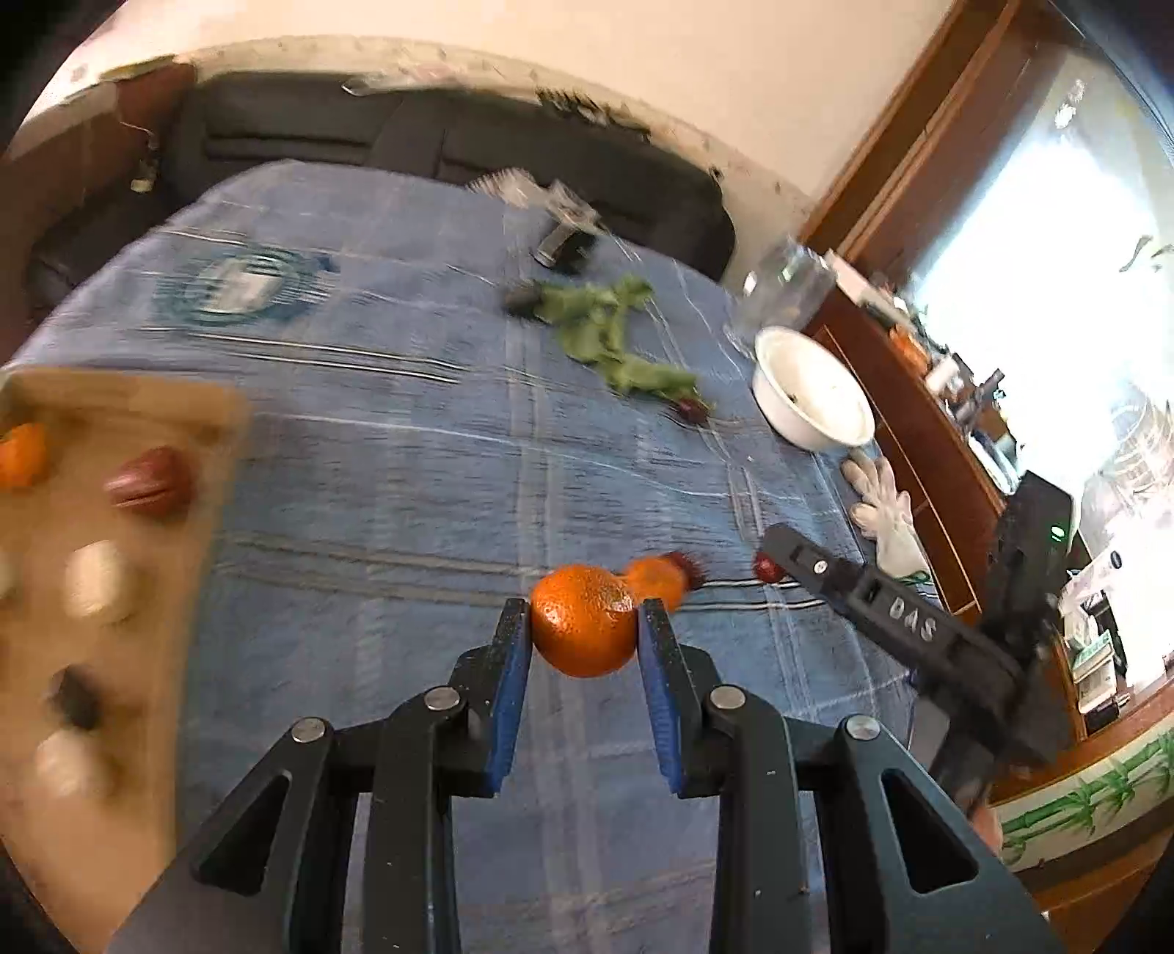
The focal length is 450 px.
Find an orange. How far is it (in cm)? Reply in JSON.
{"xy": [580, 607], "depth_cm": 11.4}
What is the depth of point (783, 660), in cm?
24.3
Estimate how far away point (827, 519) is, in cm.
34.8
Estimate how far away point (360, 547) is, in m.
0.184
